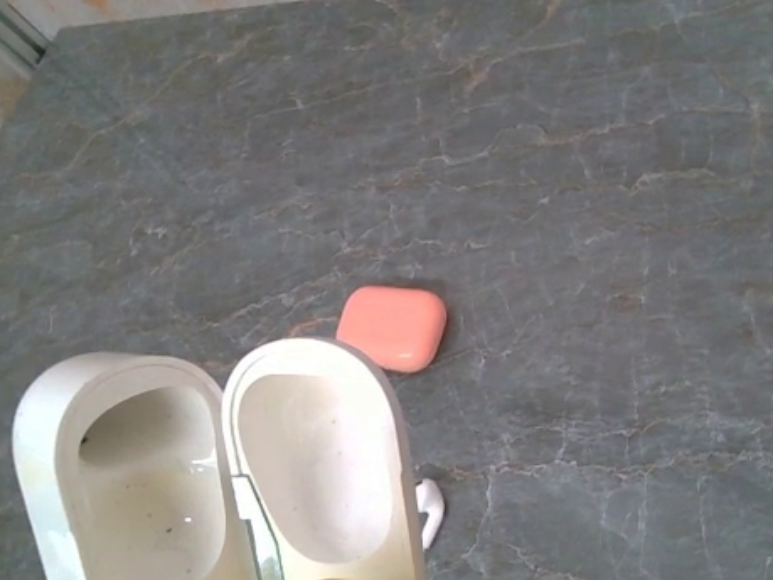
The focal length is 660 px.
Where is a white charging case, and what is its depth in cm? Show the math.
Position in the image: (150, 499)
Endpoints: (47, 574), (411, 470)
Span in the image = √((411 − 47)² + (574 − 470)²) = 379 px
Physical span ≈ 4.7 cm
Depth = focal length × physical span ÷ span in the image = 660 × 4.7 ÷ 379 = 8.2 cm
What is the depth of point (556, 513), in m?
0.295
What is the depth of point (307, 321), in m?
0.394
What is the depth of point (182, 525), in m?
0.087
